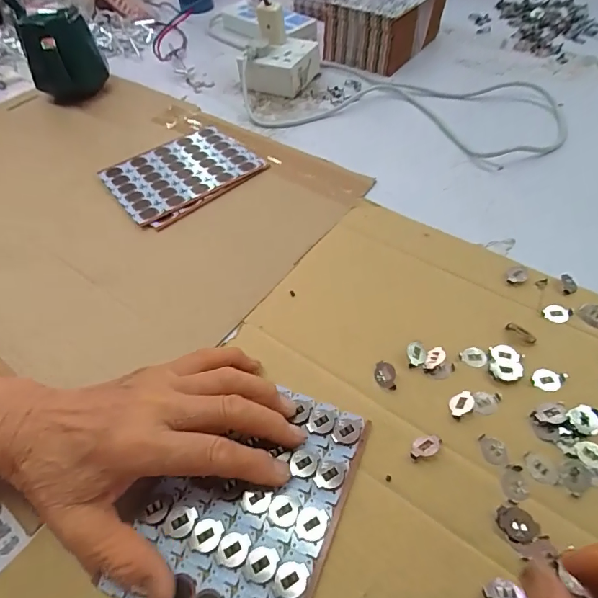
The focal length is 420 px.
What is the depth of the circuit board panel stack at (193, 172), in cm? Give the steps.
Edges: (119, 205), (235, 139)
Physical size ≈ 14.8 cm
Apparent size = √((235 − 119)² + (205 − 139)²) = 133 px
Distance = focal length × physical size ÷ apparent size = 420 × 14.8 ÷ 133 = 46.7 cm
